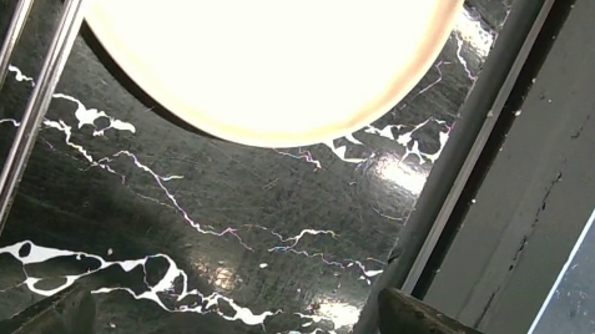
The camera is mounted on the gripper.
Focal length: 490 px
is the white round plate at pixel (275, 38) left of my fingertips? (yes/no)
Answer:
No.
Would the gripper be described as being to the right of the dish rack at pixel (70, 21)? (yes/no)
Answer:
Yes.
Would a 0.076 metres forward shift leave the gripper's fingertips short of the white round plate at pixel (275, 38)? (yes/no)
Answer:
Yes.
